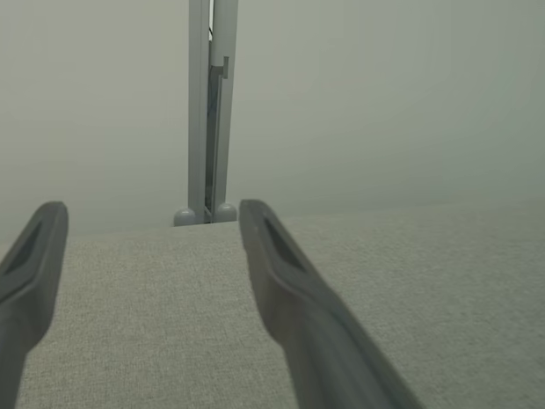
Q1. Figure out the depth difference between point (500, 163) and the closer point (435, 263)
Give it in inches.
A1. About 19.3 in.

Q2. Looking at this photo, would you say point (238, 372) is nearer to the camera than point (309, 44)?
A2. Yes.

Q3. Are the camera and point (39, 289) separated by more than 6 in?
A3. No.

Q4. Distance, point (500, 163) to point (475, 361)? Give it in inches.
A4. Roughly 27.3 in in a straight line.

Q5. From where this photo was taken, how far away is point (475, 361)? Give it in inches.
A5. Roughly 13.0 in from the viewpoint.

